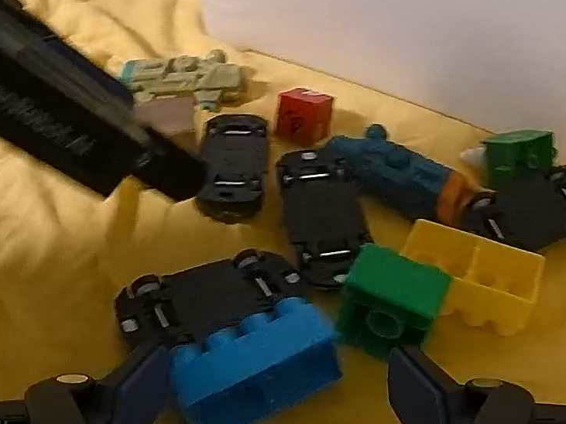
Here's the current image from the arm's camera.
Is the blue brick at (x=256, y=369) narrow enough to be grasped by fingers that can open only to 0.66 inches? no
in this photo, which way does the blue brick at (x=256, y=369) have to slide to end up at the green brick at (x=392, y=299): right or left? right
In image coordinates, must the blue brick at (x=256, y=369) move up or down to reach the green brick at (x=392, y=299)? up
